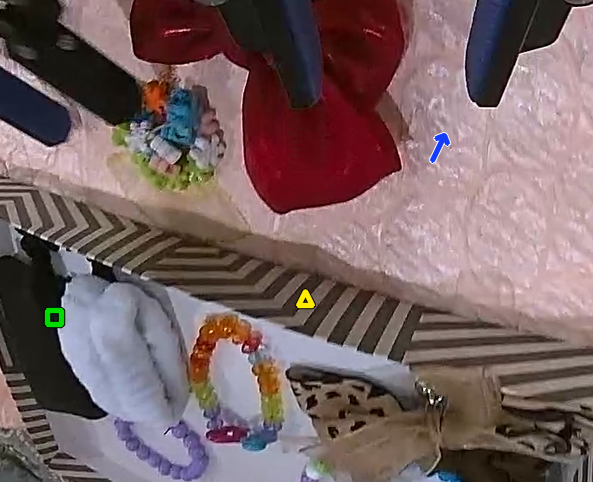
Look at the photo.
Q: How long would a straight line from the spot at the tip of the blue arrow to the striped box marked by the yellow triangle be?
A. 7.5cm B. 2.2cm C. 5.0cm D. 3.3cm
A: A
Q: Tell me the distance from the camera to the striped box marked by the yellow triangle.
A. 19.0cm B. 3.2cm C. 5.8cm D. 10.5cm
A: A
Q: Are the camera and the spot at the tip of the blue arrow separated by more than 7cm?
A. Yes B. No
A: A
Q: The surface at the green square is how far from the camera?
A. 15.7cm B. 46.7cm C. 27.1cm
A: C
